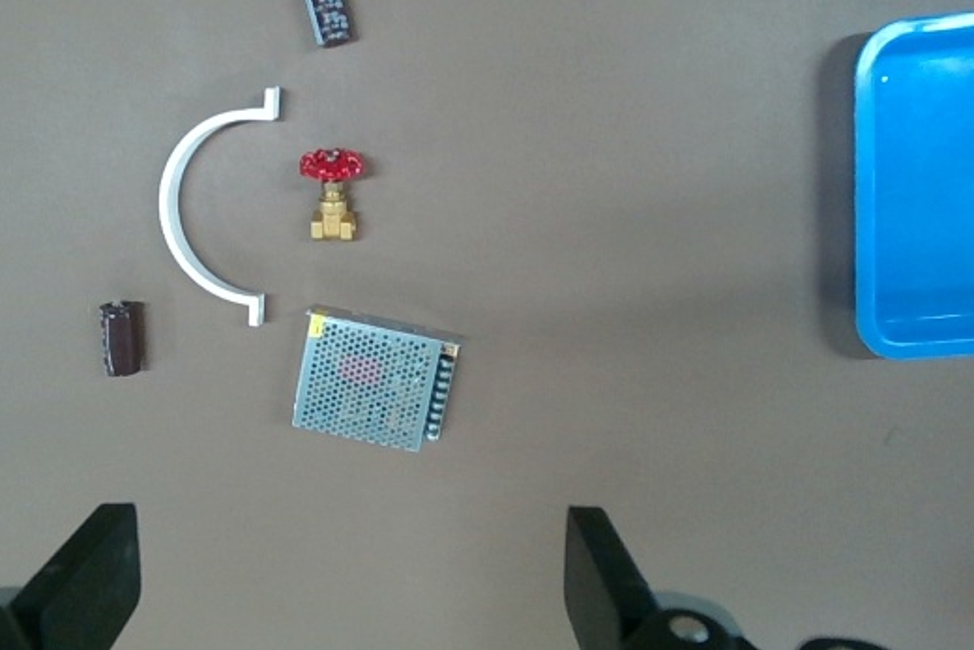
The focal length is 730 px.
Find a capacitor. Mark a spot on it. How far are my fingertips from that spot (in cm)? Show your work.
Where the fingertips would meet: at (351, 546), depth ≈ 16.4 cm
Capacitor: at (122, 338), depth ≈ 62.3 cm
Forward = object depth - fingertip depth = 62.3 - 16.4 = 45.9 cm
Right of the fingertips ≈ -22.6 cm
Down from the fingertips ≈ -0.5 cm
Total distance = sqrt(forward^2 + right^2 + down^2) = sqrt(45.9^2 + (-22.6)^2 + (-0.5)^2) = 51.2 cm
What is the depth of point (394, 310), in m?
0.628
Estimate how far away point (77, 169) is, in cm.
62.6
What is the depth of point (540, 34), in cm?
58.6
